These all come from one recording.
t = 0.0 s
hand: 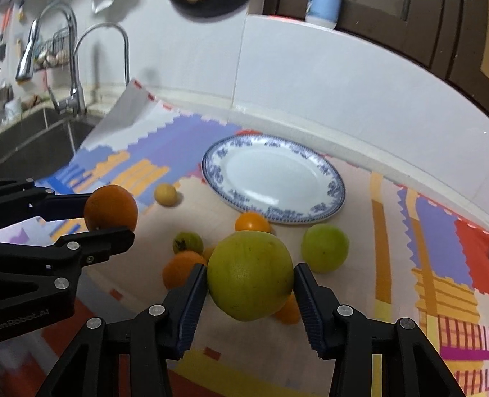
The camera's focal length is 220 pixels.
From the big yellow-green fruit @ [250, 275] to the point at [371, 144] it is 15.1 in.
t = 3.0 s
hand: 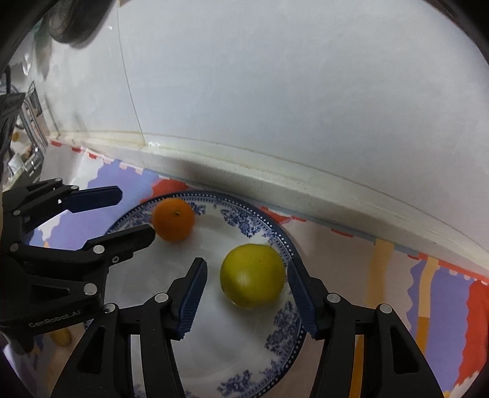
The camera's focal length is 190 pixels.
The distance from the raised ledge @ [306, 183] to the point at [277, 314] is 4.7 in.
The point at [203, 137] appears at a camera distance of 7.3 in.
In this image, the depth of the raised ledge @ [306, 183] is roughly 6.7 in.
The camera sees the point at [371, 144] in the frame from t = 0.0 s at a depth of 14.4 in.
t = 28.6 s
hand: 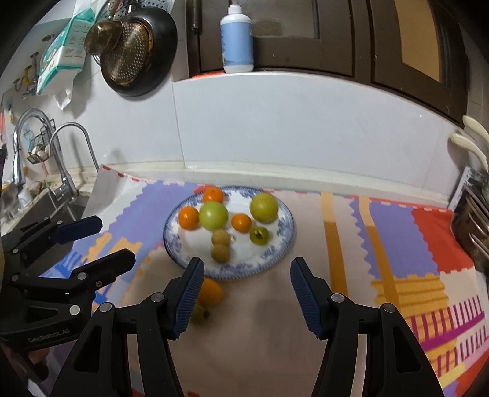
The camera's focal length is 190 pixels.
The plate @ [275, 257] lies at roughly 9.9 in from the camera.
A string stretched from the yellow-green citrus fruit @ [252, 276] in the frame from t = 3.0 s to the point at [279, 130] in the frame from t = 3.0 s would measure 4.6 in.
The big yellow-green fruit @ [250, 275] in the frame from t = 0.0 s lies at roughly 3.9 in from the camera.
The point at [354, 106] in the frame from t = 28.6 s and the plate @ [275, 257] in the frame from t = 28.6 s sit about 11.7 in from each other.
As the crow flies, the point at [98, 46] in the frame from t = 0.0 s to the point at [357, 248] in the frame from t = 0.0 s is 32.5 in.
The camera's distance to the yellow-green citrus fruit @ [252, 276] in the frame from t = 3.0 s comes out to 4.6 in.
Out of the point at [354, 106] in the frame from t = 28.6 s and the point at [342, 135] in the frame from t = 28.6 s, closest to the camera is the point at [354, 106] in the frame from t = 28.6 s.
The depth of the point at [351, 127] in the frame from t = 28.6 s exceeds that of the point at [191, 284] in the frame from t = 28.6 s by 7.7 in.
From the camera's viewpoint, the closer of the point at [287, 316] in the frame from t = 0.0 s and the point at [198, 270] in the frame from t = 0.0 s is the point at [198, 270] in the frame from t = 0.0 s.
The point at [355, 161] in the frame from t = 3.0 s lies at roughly 5.4 in from the camera.
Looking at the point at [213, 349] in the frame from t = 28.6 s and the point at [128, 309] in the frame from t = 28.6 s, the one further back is the point at [213, 349] in the frame from t = 28.6 s.
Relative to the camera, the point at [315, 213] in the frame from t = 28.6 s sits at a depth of 13.3 in.
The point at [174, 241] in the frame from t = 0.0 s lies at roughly 7.7 in from the camera.
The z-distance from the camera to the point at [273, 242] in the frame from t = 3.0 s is 6.7 in.
